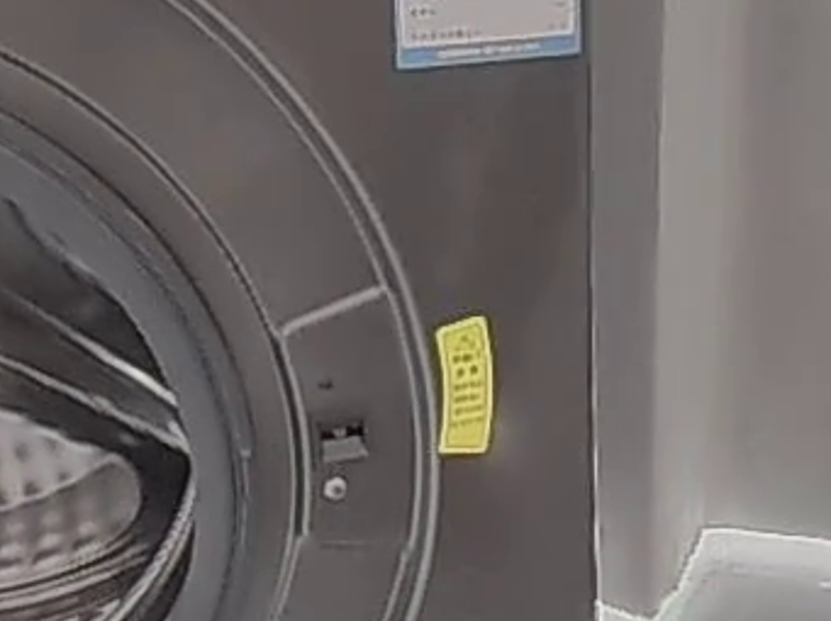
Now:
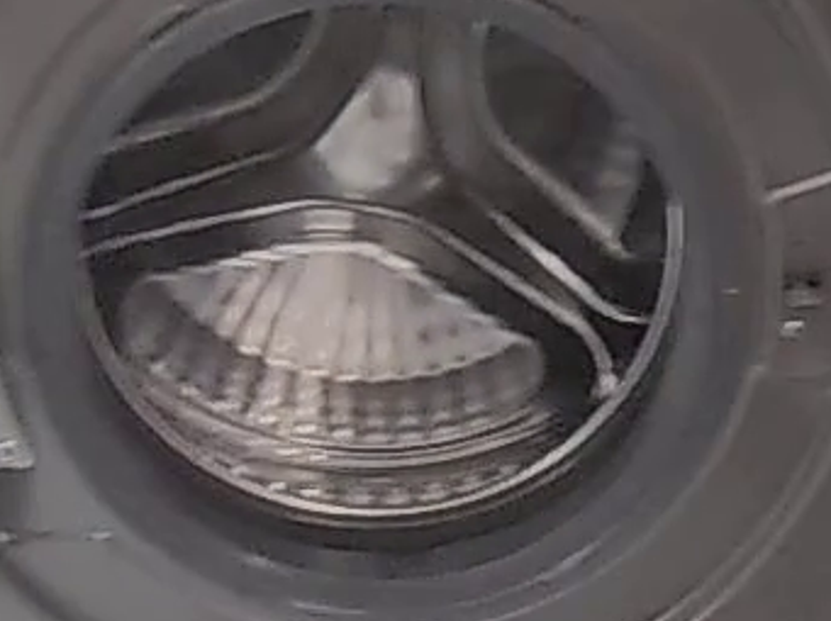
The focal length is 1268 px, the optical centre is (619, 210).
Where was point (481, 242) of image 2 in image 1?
[40, 357]
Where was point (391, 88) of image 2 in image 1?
out of view
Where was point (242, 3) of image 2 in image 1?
out of view
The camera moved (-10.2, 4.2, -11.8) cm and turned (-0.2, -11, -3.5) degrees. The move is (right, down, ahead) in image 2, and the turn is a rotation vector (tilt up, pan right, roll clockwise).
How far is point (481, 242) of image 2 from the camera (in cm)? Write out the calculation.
Match in image 1: (40, 357)
Lens distortion: too large to triangulate
Depth by eye ≈ 85.4 cm
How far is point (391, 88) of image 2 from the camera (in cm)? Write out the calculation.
Match in image 1: out of view, so can't triangulate
Depth by eye ≈ 80.9 cm
